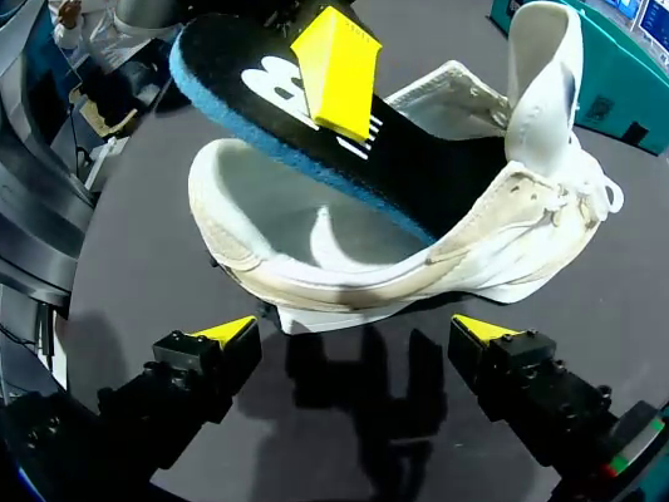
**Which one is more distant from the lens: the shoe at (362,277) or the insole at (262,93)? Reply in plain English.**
The shoe is the farther one.

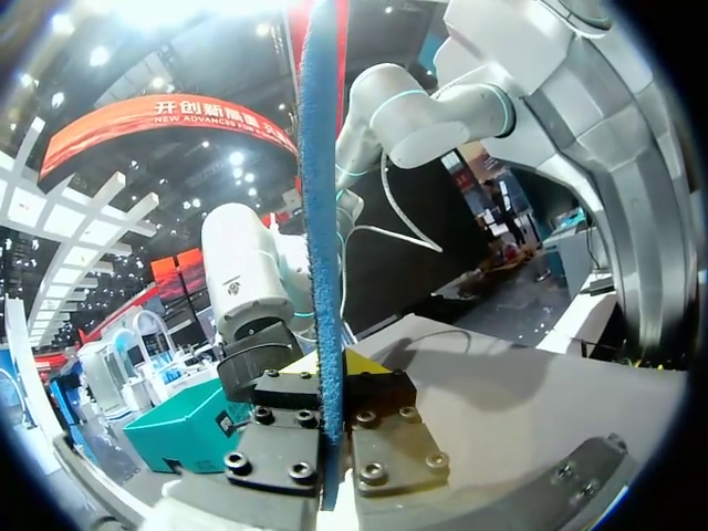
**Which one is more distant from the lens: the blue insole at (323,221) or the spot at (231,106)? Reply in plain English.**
The spot at (231,106) is the farther one.

